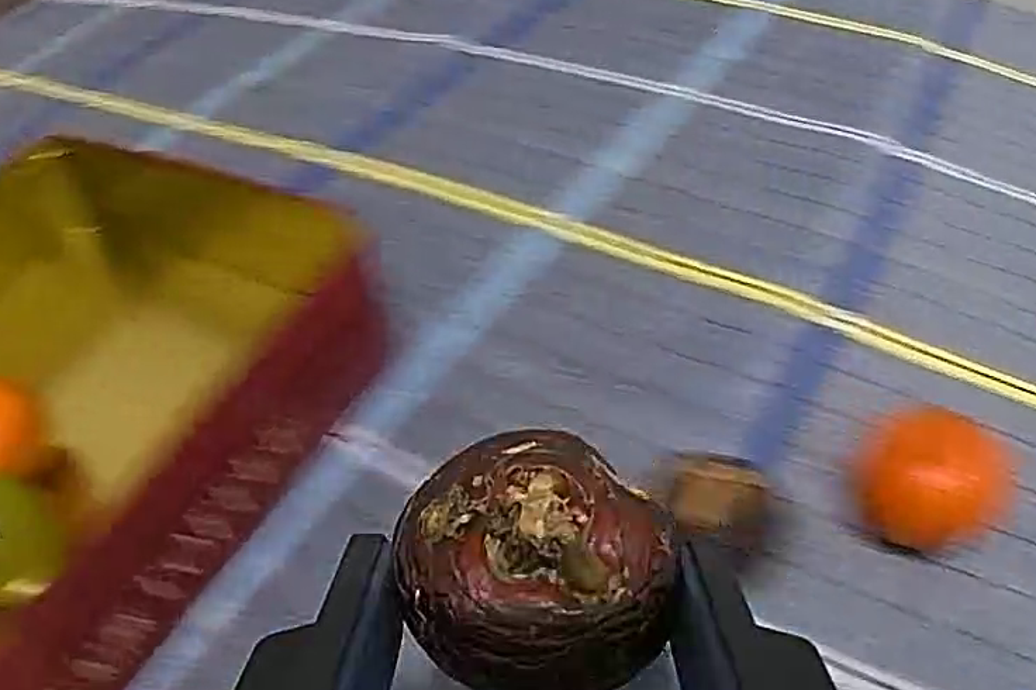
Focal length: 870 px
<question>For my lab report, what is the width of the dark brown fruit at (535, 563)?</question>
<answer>About 1.4 inches, judging by the image.</answer>
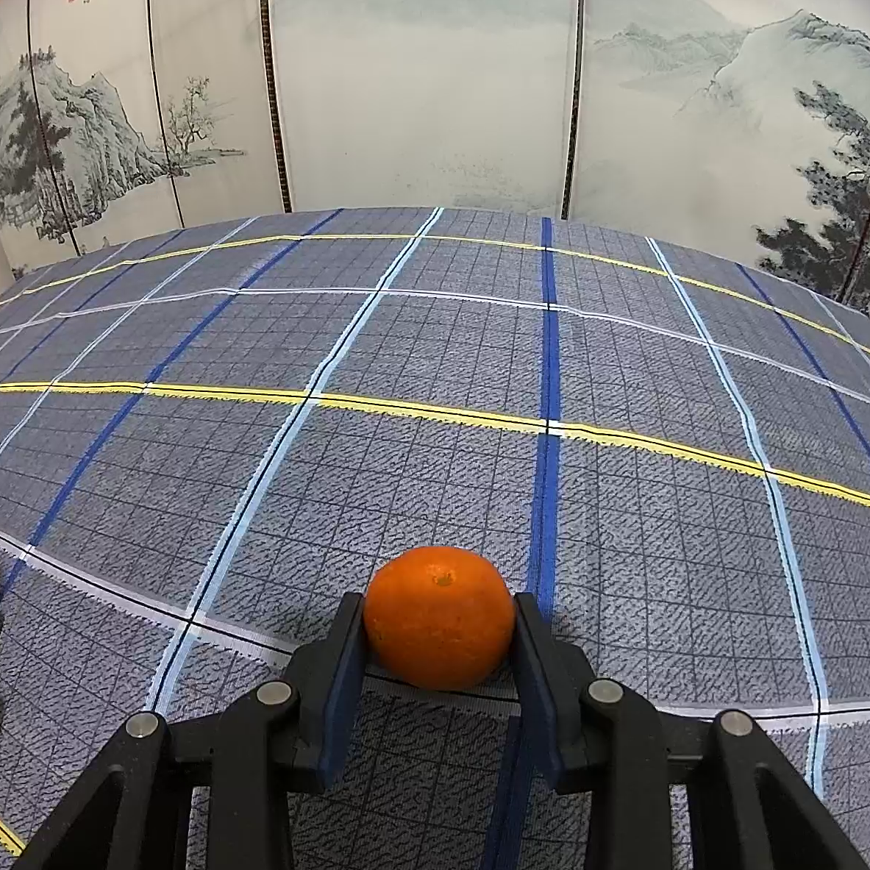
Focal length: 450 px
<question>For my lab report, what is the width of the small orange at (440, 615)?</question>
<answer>About 1.4 inches, judging by the image.</answer>
